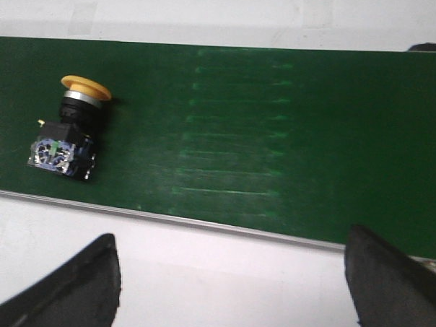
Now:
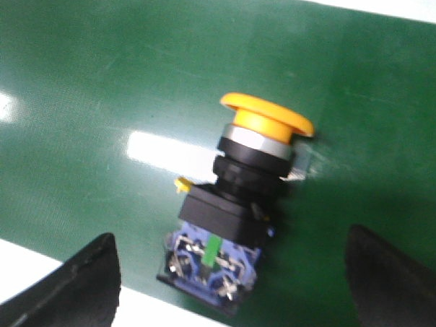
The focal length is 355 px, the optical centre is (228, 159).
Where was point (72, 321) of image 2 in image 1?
on the gripper
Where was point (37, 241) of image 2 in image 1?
[42, 188]
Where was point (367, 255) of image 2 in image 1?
on the gripper
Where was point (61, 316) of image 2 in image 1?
on the gripper
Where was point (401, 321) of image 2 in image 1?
on the gripper
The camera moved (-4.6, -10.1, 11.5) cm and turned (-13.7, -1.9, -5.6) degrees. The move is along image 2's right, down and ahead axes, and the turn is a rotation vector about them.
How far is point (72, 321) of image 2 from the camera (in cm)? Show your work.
In image 1: it moves with the camera, so can't triangulate
Depth by eye ≈ 8.5 cm
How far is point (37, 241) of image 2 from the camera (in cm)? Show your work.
In image 1: (42, 188)
Lens distortion: small
With the camera's turn undone = (42, 188) rotated by (13.7, 1.9, 5.6) degrees = (56, 85)
Parallax in y = 85 - 241 = -156 px
Pixels from centre = 85 - 159 = -74 px
Depth = (focal length * move down - pixels from centre * move ahead) / parallax = (355 * (-10.1) - (-74) * 11.5) / (-156) = (-3585.5 - (-851)) / (-156) = -2734.5 / (-156) = 17.5 cm
